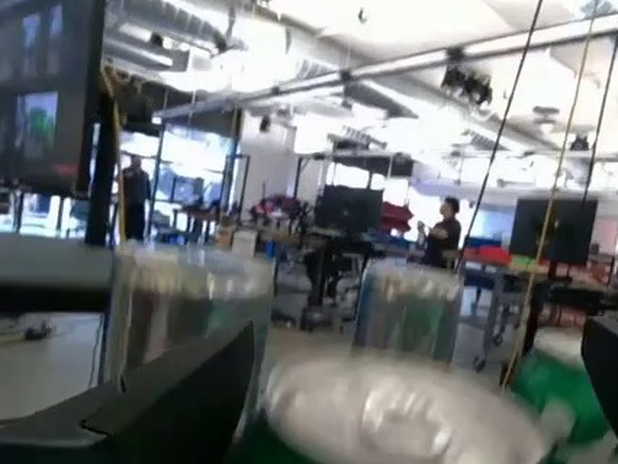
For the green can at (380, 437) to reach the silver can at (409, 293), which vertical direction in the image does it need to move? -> up
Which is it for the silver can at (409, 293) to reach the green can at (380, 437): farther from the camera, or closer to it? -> closer
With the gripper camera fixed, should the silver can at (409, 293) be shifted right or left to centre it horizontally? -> left
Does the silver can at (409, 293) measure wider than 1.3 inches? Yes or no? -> yes
